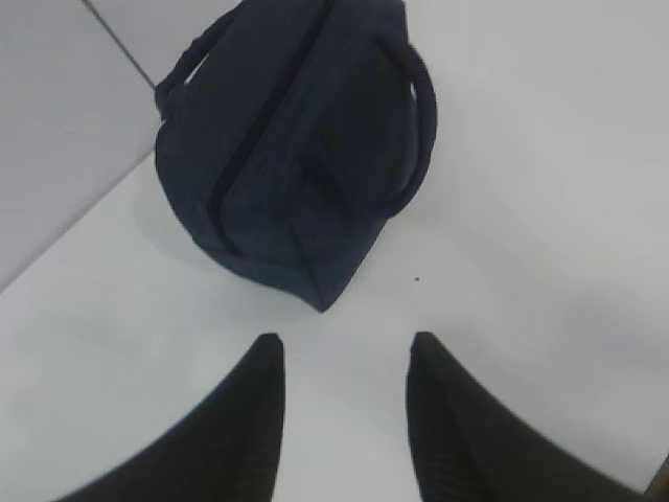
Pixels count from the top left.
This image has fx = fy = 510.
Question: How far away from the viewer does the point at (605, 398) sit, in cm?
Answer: roughly 37.7 cm

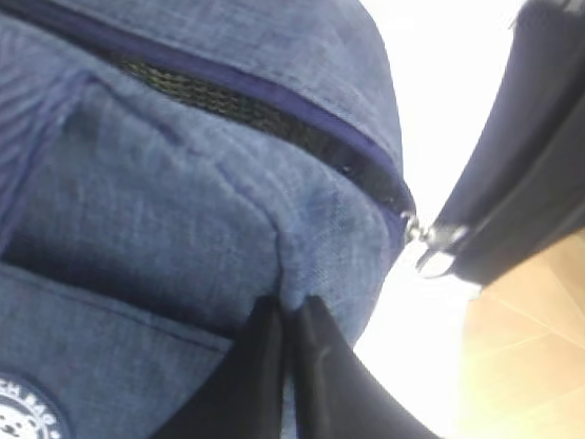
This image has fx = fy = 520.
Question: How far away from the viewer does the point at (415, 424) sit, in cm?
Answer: roughly 7.2 cm

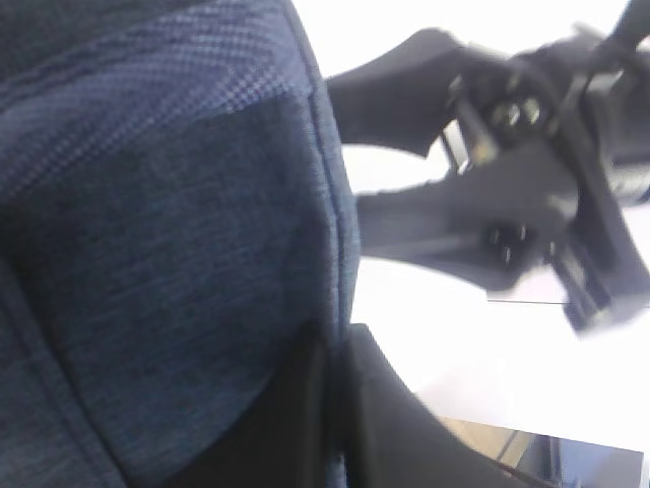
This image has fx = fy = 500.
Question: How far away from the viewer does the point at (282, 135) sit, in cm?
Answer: roughly 9.8 cm

